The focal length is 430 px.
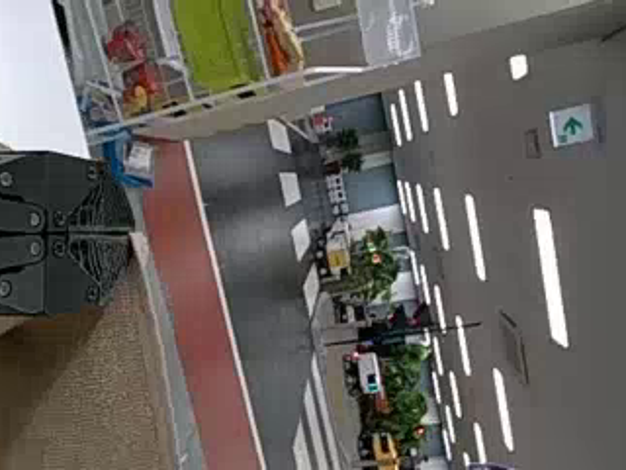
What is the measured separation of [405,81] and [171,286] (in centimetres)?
186.3

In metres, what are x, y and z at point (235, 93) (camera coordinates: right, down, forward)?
(-0.260, -0.474, 1.393)

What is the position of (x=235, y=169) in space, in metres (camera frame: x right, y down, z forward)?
(-0.793, -0.667, 4.260)

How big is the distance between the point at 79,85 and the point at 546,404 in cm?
533.3

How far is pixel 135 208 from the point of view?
215.4cm

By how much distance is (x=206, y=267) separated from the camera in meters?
3.000

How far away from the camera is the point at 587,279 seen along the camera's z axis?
3404 mm

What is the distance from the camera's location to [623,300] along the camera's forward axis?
2.995m

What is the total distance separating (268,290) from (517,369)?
333.4 centimetres

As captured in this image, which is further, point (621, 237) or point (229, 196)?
point (229, 196)

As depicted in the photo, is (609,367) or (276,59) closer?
(276,59)

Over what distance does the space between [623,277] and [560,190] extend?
889mm

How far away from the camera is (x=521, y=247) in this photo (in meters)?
4.699

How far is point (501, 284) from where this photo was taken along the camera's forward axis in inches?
221.08

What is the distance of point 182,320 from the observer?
2461 millimetres

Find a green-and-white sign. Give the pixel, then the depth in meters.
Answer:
[572,126], 2.818 meters

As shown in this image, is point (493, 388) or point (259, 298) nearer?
point (259, 298)

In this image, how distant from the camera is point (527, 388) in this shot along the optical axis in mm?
5437
